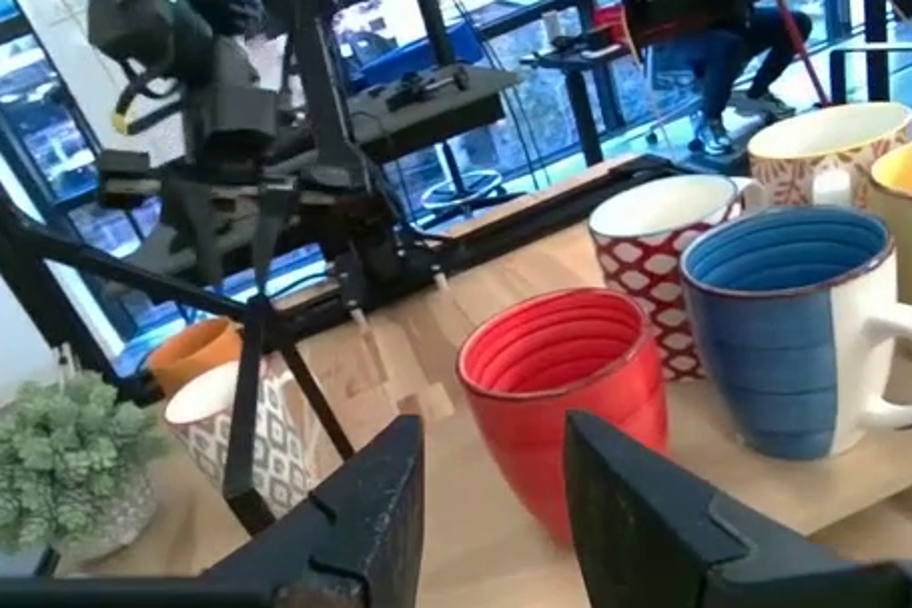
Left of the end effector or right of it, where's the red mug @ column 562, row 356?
right

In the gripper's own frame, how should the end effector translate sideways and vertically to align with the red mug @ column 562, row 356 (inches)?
2.1 inches right, 2.9 inches down

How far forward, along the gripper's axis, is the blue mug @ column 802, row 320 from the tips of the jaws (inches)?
5.9 inches

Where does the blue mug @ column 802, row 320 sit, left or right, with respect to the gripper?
right

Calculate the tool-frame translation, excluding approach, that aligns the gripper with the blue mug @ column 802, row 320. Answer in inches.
5.5 inches right, 1.3 inches down

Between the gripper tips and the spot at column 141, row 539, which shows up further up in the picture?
the gripper tips

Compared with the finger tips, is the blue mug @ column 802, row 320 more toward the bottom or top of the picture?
top

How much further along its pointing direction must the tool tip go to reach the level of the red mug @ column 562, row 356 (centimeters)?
20.7 centimeters

